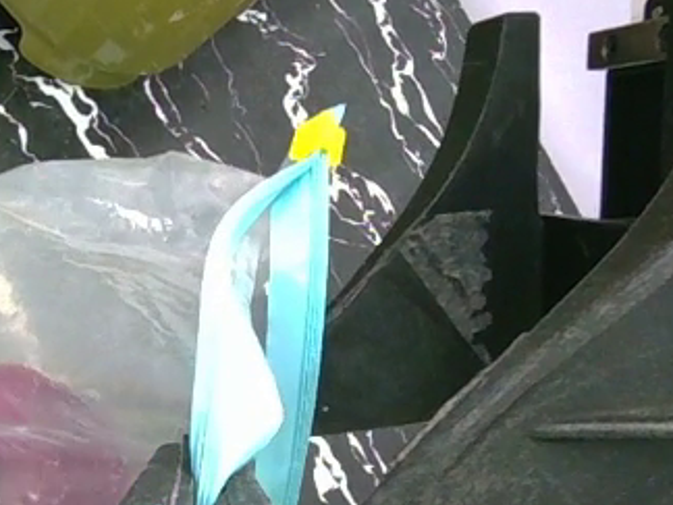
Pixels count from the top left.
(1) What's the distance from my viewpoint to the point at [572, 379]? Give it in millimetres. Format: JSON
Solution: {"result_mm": 150}
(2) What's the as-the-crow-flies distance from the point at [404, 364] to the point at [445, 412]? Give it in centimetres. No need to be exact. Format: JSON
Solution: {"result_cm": 8}
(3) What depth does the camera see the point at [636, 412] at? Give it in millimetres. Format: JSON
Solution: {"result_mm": 153}
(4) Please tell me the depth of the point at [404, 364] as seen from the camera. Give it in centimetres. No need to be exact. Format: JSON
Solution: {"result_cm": 23}
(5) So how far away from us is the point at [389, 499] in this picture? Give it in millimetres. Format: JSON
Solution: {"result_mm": 143}
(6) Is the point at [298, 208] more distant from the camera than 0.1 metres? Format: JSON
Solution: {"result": true}
